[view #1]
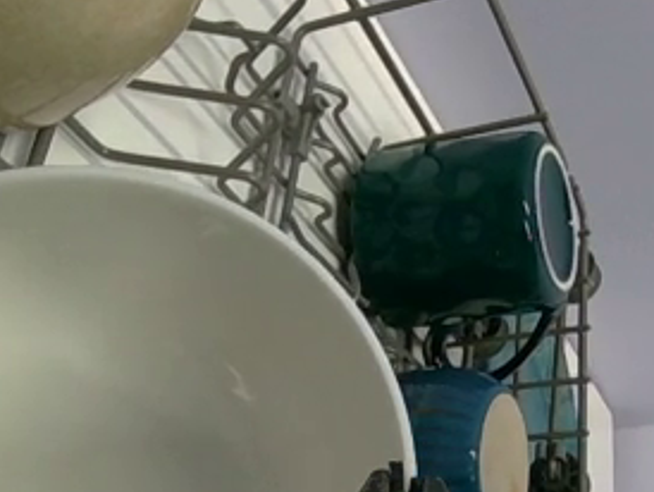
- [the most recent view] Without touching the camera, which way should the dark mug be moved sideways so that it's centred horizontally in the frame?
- left
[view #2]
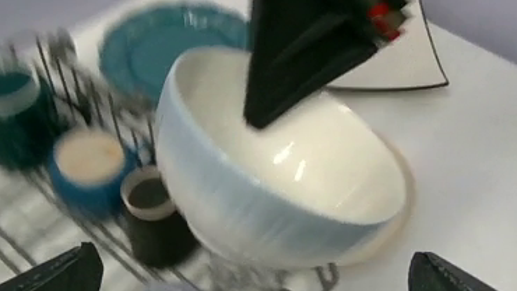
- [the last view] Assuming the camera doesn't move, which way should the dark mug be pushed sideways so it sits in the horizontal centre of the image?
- right
